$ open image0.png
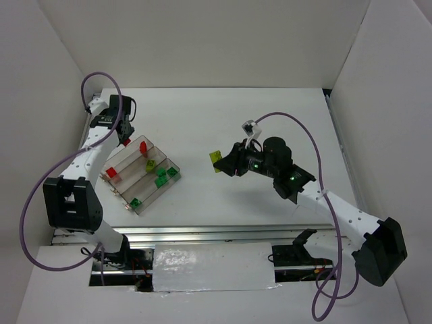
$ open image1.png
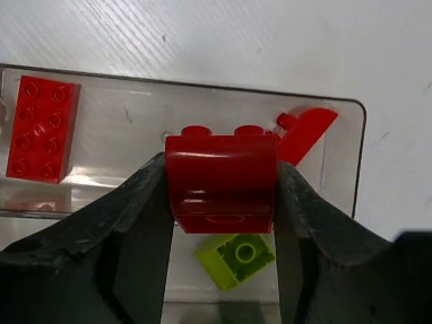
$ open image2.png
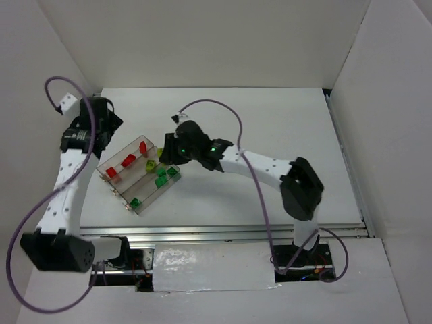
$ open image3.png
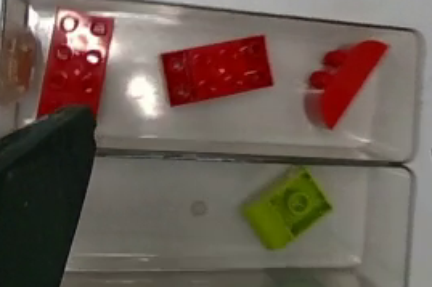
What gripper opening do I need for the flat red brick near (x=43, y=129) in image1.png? My estimate is 3.5 cm.
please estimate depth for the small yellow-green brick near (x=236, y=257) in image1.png That's 29.5 cm.
